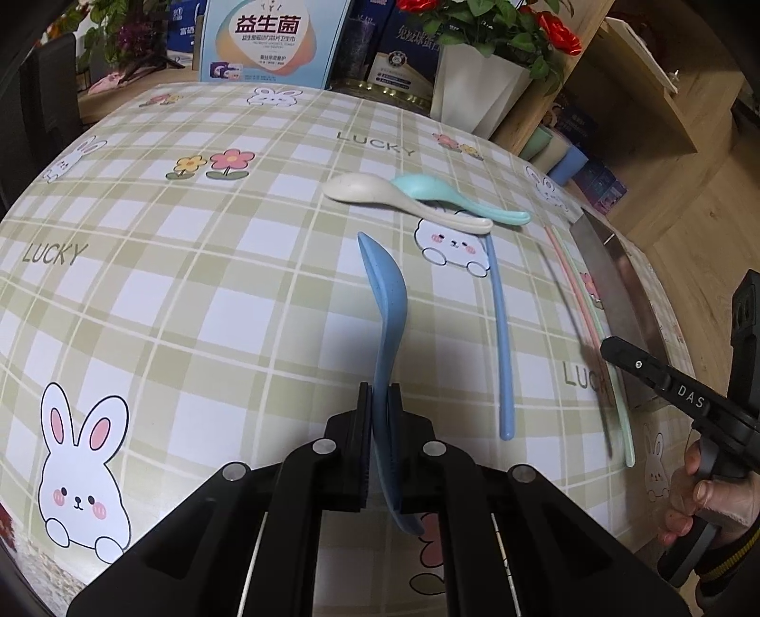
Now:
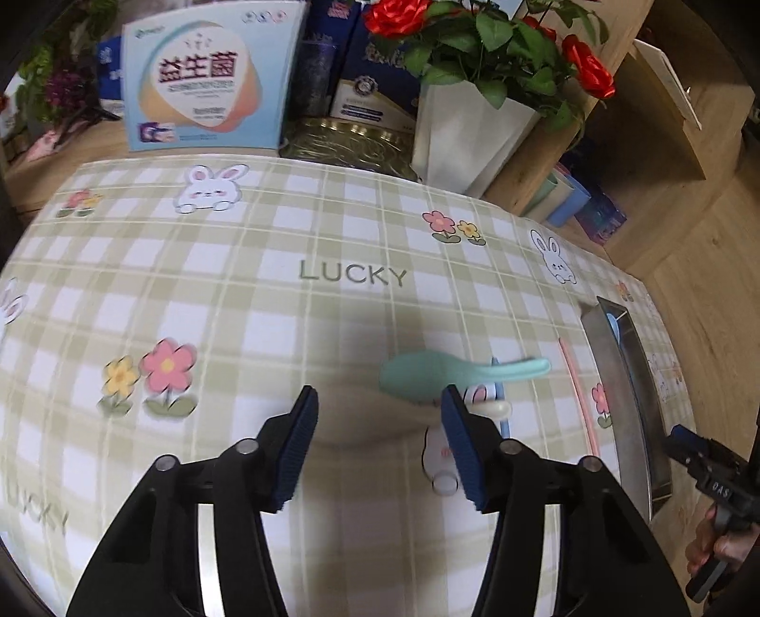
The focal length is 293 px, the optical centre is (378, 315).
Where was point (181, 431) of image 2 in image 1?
[230, 185]
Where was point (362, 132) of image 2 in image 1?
[392, 93]
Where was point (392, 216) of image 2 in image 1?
[408, 128]
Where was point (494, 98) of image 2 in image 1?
[485, 51]
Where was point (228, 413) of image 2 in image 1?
[271, 179]
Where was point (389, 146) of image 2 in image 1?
[413, 105]
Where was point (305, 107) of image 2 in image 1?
[347, 70]
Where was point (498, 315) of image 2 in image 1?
[488, 192]
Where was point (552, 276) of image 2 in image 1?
[543, 197]
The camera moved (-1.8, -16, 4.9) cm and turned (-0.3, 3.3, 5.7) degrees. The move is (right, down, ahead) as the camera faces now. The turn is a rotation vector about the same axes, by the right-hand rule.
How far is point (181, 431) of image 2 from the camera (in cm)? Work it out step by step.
Same point in image 1: (230, 185)
Lens distortion: too large to triangulate
Depth by eye ≈ 13.6 cm
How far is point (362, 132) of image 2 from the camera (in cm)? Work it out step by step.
Same point in image 1: (392, 93)
Lens distortion: too large to triangulate
Depth by eye ≈ 47.3 cm
